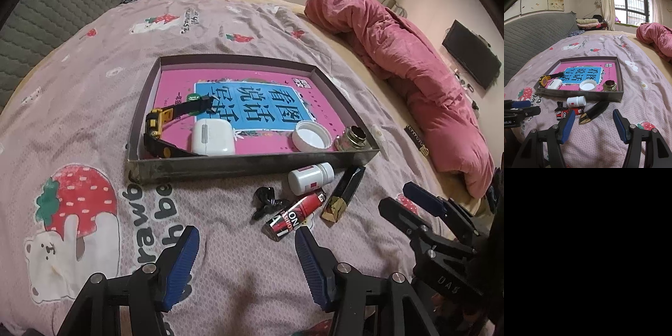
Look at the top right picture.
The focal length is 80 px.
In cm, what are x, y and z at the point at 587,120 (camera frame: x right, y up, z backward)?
(-0.2, -8.4, -17.3)

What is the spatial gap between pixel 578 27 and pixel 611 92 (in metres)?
1.99

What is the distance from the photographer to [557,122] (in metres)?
0.18

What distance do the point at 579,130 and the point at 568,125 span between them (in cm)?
9.9

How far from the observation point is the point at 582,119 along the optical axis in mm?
173

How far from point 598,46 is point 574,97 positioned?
479 mm

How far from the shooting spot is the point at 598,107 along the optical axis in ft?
0.59

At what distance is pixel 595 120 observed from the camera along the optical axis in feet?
0.58

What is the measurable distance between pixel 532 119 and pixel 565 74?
8.73 inches

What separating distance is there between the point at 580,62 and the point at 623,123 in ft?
1.19

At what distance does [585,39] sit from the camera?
0.73 metres

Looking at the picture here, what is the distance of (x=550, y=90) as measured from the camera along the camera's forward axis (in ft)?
0.74

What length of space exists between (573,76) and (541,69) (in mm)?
253

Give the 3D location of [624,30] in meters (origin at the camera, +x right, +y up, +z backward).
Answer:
(1.189, 1.895, -2.055)

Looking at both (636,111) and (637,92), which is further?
(637,92)

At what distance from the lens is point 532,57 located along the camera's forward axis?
655 millimetres

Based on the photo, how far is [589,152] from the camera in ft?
0.39

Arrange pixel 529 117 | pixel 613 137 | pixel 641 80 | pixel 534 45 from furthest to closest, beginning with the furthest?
pixel 534 45, pixel 641 80, pixel 529 117, pixel 613 137

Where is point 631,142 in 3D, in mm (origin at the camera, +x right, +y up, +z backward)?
(37, -49, -46)

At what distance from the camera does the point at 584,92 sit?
19.4cm

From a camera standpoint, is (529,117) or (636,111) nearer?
(636,111)

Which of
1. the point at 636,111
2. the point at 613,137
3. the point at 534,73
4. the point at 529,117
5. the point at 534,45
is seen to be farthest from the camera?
the point at 534,45

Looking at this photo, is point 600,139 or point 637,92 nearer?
point 600,139
